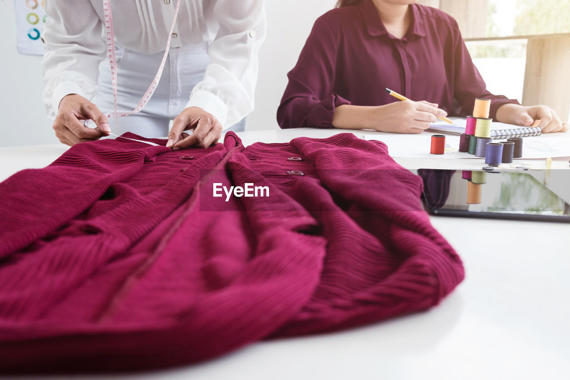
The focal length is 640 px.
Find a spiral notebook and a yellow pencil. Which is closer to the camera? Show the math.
Spiral notebook: pixel (494, 132), depth ≈ 124.8 cm
Yellow pencil: pixel (406, 99), depth ≈ 146.3 cm
Comparison: 124.8 < 146.3
Closer: spiral notebook
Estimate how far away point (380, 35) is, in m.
1.766
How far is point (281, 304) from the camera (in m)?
0.691
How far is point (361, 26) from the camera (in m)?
1.789
